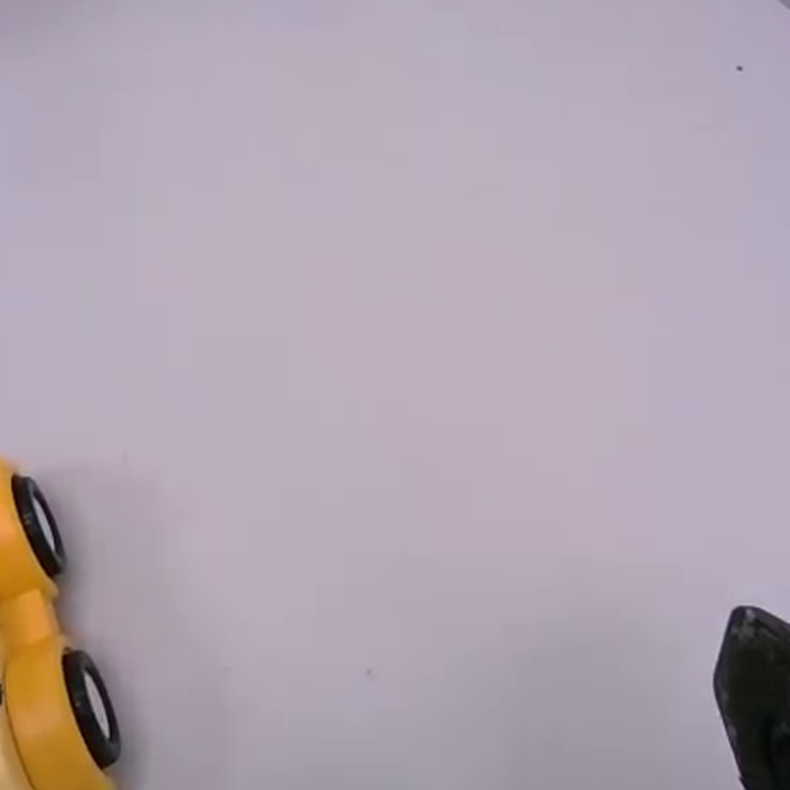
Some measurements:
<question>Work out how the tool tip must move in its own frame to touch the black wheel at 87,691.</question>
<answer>left: 6.0 cm, then down: 6.5 cm, then forward: 5.1 cm</answer>
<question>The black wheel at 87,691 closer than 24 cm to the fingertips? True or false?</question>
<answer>true</answer>
